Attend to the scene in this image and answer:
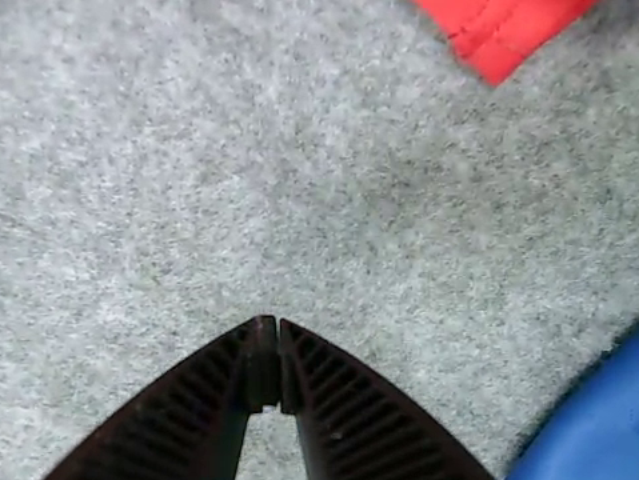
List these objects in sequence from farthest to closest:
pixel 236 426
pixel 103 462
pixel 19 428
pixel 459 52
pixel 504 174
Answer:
1. pixel 19 428
2. pixel 504 174
3. pixel 459 52
4. pixel 236 426
5. pixel 103 462

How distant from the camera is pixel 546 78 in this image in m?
0.146

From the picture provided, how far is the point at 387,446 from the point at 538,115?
0.096m

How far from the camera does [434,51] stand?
0.142 metres

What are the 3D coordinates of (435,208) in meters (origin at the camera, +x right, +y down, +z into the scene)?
(0.031, -0.008, 0.164)

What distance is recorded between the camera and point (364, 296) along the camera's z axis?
0.178 m

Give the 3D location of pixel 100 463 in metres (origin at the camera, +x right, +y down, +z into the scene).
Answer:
(-0.032, 0.032, 0.087)

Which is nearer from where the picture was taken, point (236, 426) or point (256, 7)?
point (236, 426)

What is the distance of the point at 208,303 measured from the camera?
0.177 meters

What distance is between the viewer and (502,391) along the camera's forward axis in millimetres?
199

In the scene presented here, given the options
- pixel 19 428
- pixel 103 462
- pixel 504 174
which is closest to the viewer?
pixel 103 462

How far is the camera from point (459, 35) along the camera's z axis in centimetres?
13.2

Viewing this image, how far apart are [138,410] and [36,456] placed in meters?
0.139

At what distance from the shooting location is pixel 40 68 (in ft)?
0.461

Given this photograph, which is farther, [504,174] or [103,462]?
[504,174]

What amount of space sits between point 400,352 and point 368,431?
9.6 centimetres

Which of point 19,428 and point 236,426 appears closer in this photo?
point 236,426

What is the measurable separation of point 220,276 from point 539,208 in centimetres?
8.9

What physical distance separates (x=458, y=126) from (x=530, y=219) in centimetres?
3.5

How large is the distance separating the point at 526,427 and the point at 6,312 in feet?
0.560

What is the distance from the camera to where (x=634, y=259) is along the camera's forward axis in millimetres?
174

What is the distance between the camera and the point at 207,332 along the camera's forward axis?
183 millimetres

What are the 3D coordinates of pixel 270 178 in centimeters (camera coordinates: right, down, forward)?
(-1.3, -1.6, 15.7)
